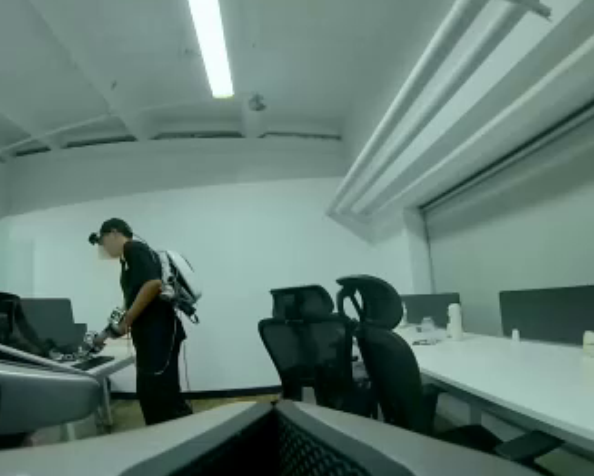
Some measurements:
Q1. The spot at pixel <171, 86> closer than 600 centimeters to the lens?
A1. Yes.

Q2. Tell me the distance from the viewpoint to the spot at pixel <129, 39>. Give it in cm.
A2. Roughly 193.1 centimeters.

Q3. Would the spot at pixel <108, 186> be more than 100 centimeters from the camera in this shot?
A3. Yes.

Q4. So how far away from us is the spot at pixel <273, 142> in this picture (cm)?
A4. Roughly 338.3 centimeters.

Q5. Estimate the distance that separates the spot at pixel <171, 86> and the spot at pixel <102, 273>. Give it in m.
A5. Roughly 2.248 meters.

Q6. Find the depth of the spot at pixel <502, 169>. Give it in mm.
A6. Roughly 1507 millimeters.

